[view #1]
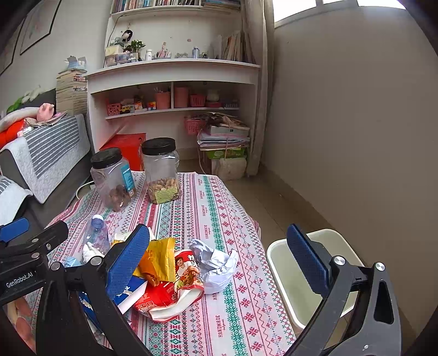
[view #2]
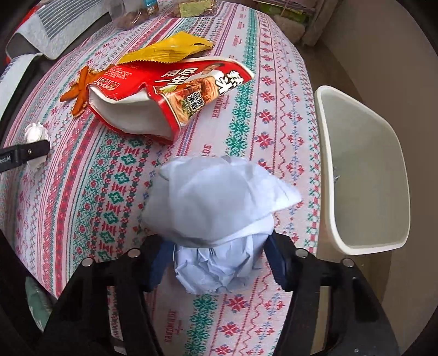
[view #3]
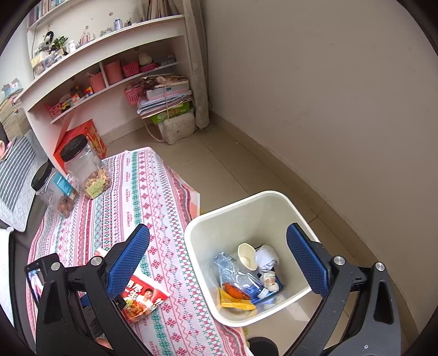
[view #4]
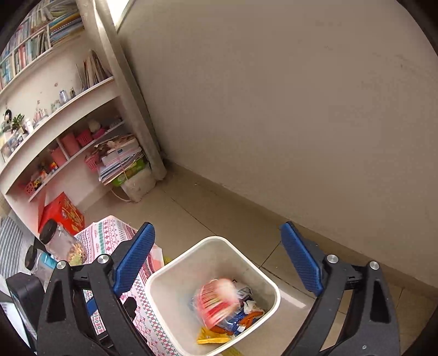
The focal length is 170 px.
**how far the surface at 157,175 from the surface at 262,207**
~27.5 inches.

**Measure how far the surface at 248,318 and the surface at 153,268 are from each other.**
~11.9 inches.

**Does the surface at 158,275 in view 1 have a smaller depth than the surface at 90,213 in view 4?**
Yes.

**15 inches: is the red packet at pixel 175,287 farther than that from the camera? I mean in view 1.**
No.

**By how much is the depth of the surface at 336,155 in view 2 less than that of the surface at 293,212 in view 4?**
7.4 inches.

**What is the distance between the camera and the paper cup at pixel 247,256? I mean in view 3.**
~17.0 inches.

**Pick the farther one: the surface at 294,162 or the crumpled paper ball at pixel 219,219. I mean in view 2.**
The surface at 294,162.

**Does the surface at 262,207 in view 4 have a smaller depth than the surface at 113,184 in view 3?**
No.

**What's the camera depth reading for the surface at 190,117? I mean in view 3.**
~37.5 inches.

